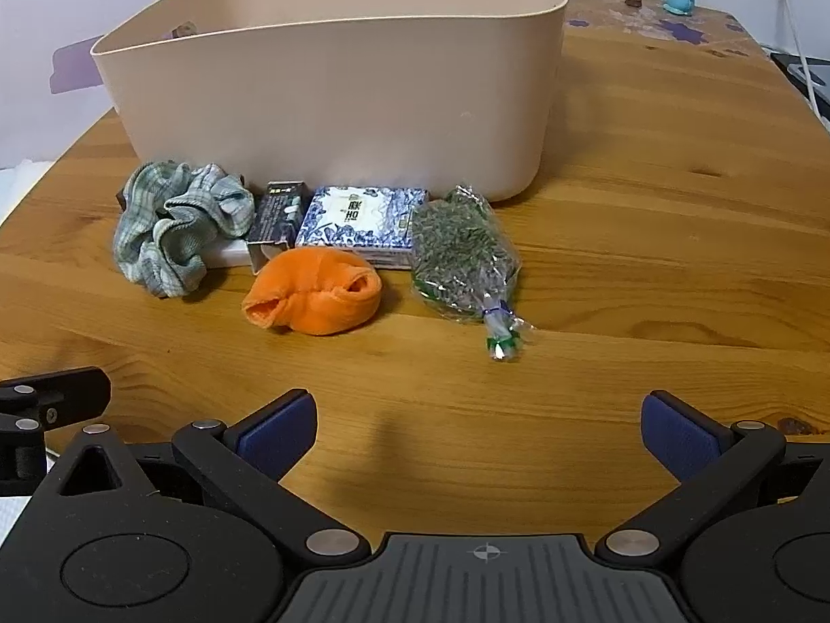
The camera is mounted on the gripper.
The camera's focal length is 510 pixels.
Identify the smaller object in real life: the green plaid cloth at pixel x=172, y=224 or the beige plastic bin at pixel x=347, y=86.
The green plaid cloth.
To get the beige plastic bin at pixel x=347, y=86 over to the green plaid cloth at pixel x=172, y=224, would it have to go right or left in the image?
Left.
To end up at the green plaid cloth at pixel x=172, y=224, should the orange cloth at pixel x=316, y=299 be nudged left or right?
Left.
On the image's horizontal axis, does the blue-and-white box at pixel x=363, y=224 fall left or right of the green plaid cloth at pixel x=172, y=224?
Right.
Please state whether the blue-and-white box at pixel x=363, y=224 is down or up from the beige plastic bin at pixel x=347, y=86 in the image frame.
Down.
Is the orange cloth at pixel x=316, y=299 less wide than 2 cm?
No.
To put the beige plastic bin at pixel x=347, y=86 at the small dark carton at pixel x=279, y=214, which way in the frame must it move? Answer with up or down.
Down.
